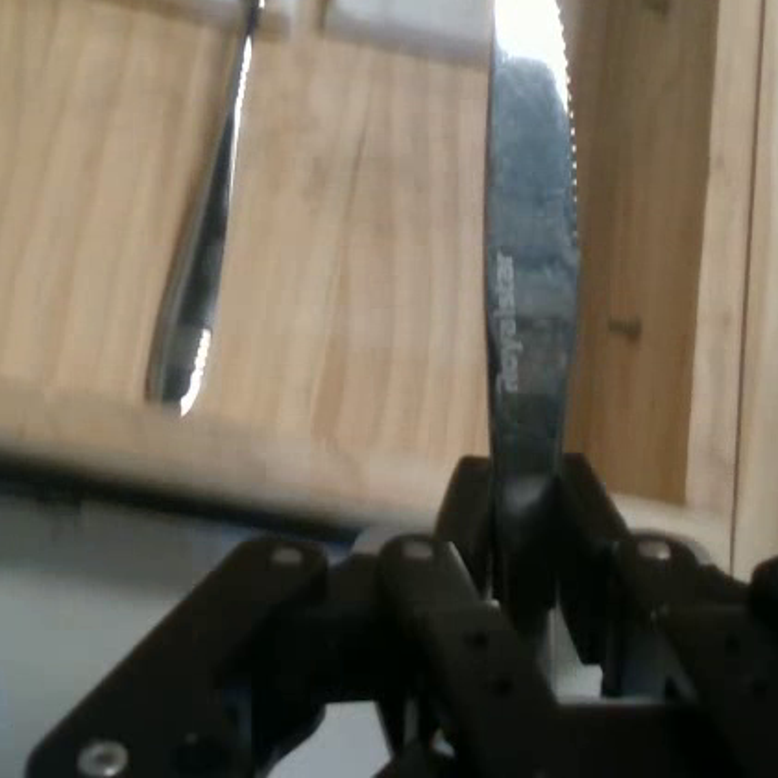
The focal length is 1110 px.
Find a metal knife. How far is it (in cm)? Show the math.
Location: (529, 213)
Edge pixels: (485, 263), (579, 263)
Size in pixels = 579 - 485 = 94 px
Real size: about 1.4 cm
Distance from the camera = focal length * real size / size in pixels = 1110 * 1.4 / 94 = 16.5 cm
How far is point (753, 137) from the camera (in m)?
0.363
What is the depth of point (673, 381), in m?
0.337
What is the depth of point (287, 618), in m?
0.132
